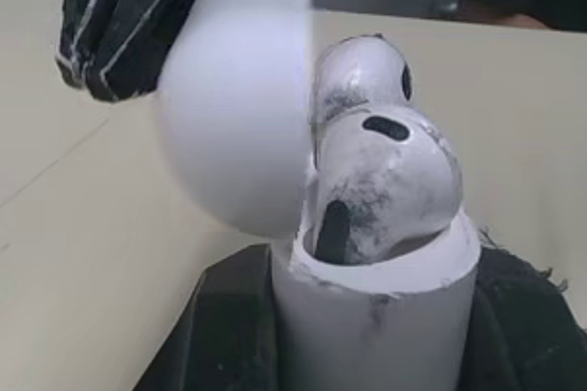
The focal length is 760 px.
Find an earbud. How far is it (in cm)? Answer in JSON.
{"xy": [387, 170], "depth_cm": 6.9}
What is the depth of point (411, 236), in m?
0.071
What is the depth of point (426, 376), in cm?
7.3
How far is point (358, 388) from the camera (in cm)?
7.2
